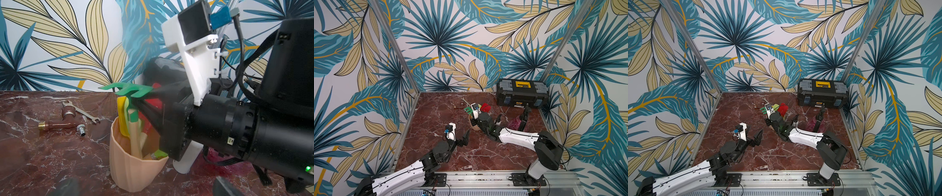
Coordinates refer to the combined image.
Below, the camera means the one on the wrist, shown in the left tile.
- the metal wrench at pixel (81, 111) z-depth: 45.6 centimeters
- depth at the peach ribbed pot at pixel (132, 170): 25.2 centimeters
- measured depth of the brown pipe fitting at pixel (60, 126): 36.9 centimeters
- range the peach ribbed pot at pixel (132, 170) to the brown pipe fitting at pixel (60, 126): 25.7 centimeters
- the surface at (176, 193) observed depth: 34.4 centimeters
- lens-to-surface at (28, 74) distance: 46.6 centimeters
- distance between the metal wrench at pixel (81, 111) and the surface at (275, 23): 83.9 centimeters
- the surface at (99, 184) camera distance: 29.6 centimeters
